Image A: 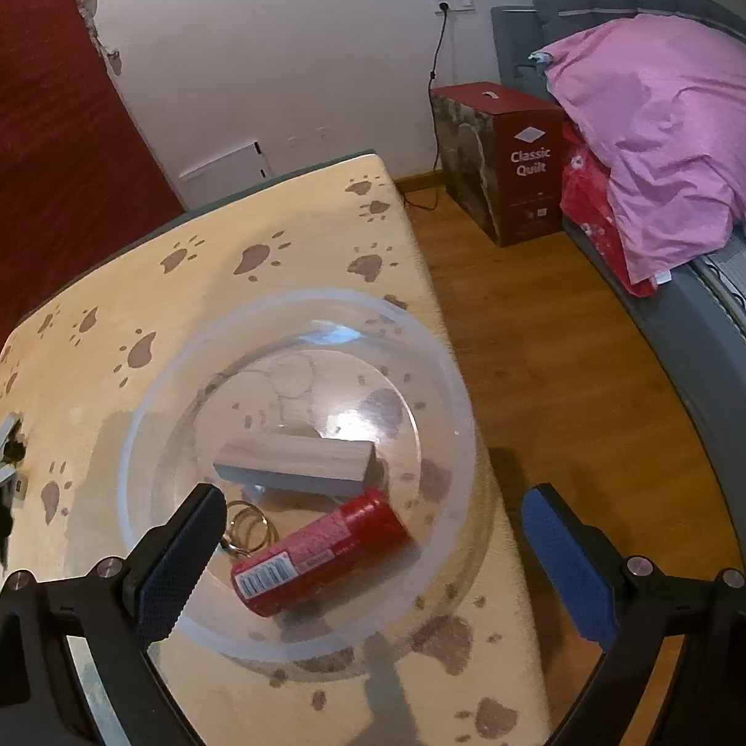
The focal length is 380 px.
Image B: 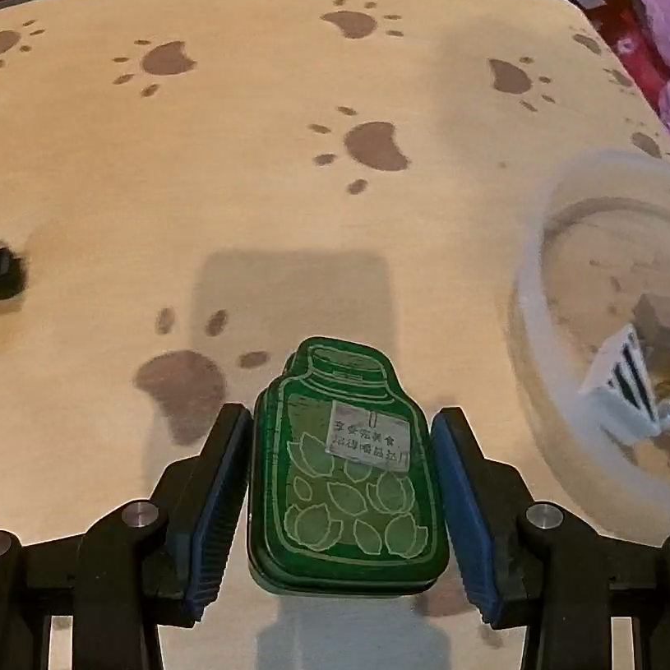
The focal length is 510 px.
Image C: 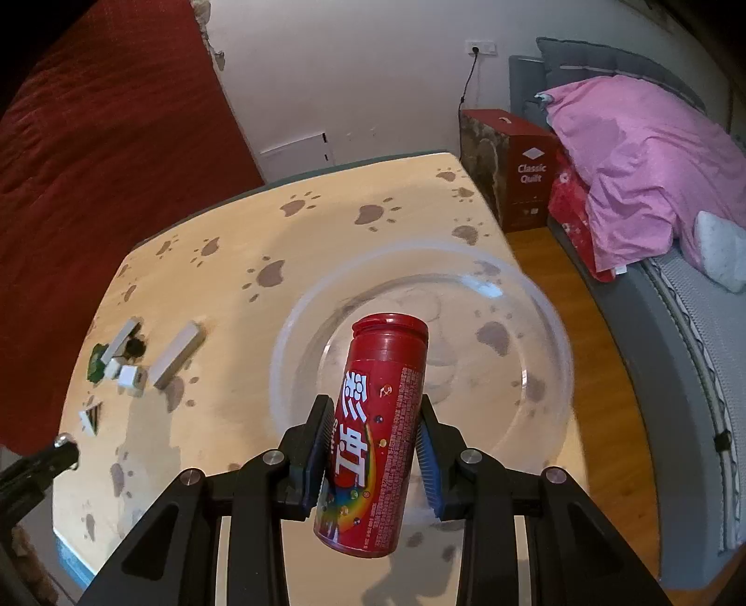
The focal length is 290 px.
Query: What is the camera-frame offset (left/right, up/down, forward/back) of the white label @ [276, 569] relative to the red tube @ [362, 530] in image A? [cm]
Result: 4.0 cm to the left, 2.1 cm down, 0.3 cm back
